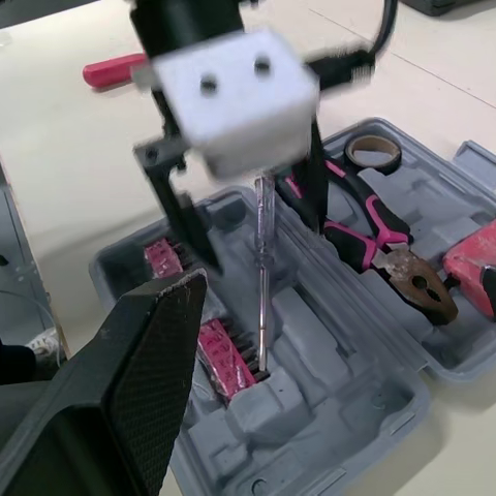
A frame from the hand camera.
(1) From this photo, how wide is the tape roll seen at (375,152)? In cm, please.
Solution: 4.3 cm.
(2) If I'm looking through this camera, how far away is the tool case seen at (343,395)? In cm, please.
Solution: 20.6 cm.
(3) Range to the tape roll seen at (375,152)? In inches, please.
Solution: 12.6 in.
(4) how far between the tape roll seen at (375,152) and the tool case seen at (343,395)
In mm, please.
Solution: 194 mm.
